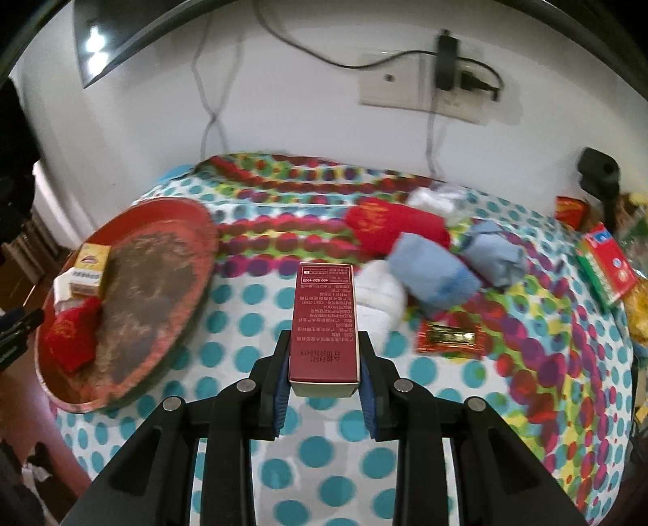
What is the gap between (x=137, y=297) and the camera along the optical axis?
0.24m

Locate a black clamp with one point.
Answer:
[599, 173]

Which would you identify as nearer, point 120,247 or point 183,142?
point 120,247

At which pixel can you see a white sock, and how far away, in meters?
(380, 295), 0.186 meters

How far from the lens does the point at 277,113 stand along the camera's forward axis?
1.069 ft

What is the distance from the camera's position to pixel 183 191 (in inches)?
13.74

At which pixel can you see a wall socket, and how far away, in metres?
(429,84), 0.231 metres

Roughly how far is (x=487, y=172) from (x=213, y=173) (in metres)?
0.45

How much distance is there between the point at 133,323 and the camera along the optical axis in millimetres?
216

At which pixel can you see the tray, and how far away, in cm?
[170, 336], 16.5 cm

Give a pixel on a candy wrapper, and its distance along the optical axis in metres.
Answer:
(450,336), 0.172 metres

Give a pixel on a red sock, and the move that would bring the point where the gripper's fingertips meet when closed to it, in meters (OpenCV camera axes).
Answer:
[388, 226], offset (0.060, -0.082, 0.097)

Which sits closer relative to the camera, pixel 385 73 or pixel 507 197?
pixel 385 73

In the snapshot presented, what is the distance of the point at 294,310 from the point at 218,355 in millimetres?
126

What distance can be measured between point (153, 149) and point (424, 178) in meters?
0.56

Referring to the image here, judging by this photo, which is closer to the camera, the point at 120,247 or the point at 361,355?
the point at 361,355

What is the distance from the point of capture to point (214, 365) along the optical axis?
0.19 m

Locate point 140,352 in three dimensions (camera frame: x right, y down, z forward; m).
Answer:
(-0.184, 0.078, 0.193)

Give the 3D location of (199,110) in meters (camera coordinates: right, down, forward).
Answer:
(-0.222, -0.296, 0.336)

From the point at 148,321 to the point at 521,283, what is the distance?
0.41 metres

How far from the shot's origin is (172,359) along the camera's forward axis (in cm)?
18.9

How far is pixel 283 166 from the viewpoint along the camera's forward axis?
377 millimetres

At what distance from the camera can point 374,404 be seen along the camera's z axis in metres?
0.07
